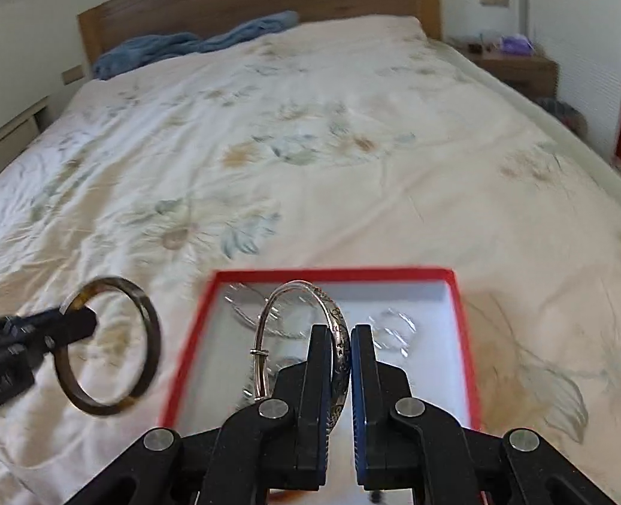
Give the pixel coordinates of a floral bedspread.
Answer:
[332,144]

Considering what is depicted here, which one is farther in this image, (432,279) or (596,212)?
(596,212)

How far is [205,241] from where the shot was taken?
16.33 inches

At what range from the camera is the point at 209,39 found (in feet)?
4.347

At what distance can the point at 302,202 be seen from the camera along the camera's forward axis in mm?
437

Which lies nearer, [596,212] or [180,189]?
[596,212]

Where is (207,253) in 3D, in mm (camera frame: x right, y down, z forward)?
(-114, 2, 398)

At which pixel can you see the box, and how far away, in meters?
(188, 360), 0.266 meters

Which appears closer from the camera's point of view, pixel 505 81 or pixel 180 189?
pixel 180 189

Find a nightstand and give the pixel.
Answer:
[511,63]

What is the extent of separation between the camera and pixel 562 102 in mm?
1299

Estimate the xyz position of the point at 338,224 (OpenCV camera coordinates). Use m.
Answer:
(0.030, -0.029, 0.390)

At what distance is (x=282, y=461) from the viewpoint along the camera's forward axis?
66mm

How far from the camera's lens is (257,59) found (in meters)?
1.113

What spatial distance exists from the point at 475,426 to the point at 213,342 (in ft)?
0.717

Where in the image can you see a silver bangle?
[341, 336]

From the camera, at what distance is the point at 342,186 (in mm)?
448

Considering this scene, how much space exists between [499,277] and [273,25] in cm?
134.0

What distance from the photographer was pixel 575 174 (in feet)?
1.240

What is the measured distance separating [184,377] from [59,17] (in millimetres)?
2289

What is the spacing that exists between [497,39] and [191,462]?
207.1cm
